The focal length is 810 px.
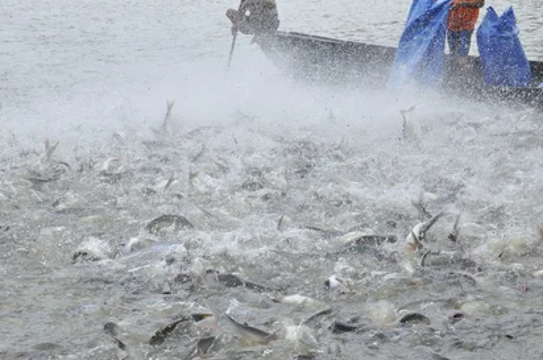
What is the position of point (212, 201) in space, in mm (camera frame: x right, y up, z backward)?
(-571, -205, -7906)

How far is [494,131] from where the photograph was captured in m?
10.4

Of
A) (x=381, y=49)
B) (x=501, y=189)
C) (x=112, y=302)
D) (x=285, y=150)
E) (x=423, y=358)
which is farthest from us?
(x=381, y=49)

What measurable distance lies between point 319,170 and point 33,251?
3.42m

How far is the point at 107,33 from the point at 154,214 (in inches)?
713

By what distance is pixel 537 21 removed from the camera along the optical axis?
23.0 meters

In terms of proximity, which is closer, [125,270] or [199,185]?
[125,270]

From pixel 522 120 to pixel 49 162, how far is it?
6.17m

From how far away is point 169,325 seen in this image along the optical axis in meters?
5.10

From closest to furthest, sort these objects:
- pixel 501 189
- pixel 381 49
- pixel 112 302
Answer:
pixel 112 302, pixel 501 189, pixel 381 49

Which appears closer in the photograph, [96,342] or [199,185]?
[96,342]

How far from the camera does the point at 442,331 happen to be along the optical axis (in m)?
5.04

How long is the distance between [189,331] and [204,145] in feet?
16.6

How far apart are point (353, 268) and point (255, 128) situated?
5439mm

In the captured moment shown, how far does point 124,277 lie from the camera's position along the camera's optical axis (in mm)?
6049

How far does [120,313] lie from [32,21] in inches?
987

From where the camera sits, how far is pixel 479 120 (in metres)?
11.0

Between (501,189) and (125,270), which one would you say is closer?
(125,270)

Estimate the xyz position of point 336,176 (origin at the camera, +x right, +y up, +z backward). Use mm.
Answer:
(703, 43, -8708)

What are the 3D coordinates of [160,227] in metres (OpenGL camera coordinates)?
(-0.96, -0.41, -7.00)

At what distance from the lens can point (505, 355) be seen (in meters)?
4.74

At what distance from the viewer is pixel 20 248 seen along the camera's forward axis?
674 centimetres

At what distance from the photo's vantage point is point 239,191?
8.13 m
